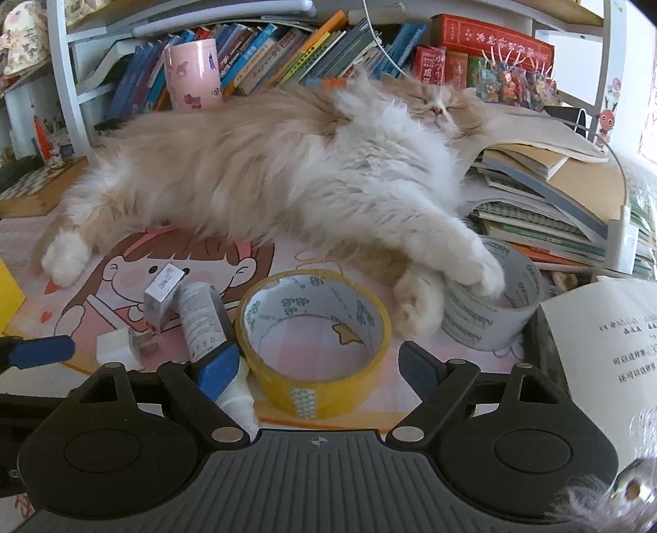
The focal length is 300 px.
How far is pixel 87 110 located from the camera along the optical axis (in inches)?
16.73

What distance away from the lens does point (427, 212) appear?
203 millimetres

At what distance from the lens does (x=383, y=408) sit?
167mm

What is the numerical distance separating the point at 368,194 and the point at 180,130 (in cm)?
19.6

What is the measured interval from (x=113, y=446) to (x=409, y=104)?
316mm

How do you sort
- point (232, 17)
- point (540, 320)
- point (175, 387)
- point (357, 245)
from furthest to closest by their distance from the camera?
point (232, 17) → point (357, 245) → point (540, 320) → point (175, 387)

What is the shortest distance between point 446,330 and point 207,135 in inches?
10.38

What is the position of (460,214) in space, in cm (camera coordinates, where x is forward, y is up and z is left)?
(24.8, 5.2, -12.7)

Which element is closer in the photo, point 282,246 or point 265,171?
point 265,171

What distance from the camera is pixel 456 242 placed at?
0.184 meters

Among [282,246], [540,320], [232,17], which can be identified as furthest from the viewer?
[232,17]

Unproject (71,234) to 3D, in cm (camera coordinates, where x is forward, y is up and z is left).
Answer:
(25.1, 4.1, 26.5)

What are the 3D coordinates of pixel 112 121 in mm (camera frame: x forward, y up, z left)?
(470, 309, 419)

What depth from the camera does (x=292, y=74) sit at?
408mm

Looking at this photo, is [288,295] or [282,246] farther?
[282,246]

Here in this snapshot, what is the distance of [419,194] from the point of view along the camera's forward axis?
217 millimetres

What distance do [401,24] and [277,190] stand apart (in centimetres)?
39.4

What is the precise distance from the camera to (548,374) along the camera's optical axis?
15.8cm

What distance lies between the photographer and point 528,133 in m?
0.232

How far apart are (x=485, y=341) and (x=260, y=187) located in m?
0.213

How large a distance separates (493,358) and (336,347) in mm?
113

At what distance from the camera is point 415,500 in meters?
0.038

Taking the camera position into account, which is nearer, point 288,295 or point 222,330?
point 222,330
